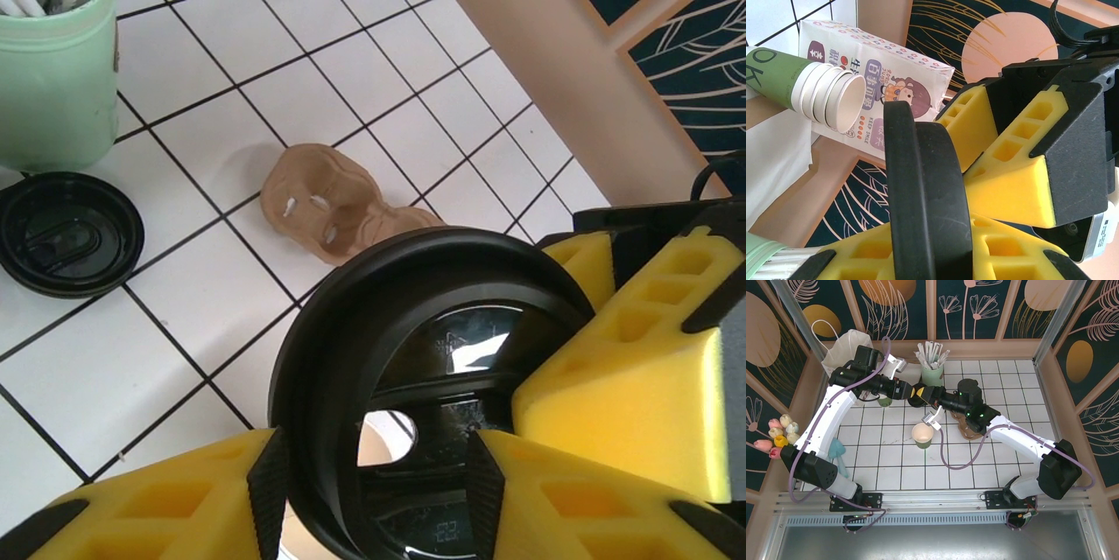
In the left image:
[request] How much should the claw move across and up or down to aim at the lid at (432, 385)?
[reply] About 1.2 cm right and 0.8 cm up.
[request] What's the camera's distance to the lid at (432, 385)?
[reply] It's roughly 10.0 cm from the lens.
